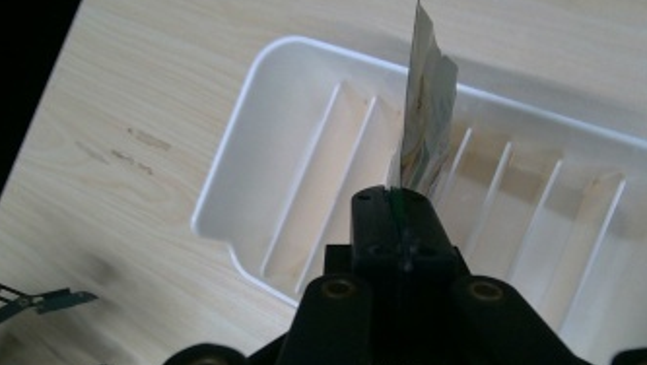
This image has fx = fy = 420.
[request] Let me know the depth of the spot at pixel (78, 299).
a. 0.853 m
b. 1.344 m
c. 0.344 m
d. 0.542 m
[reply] c.
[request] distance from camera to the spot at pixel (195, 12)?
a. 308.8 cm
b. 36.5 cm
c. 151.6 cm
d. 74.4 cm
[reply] b.
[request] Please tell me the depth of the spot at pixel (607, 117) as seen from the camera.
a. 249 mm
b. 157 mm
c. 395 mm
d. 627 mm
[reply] a.
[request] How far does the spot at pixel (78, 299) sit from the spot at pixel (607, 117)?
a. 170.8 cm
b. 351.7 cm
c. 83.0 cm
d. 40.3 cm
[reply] d.
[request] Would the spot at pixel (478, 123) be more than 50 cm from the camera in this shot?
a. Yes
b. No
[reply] b.
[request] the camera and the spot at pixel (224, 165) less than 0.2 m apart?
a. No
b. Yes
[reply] a.
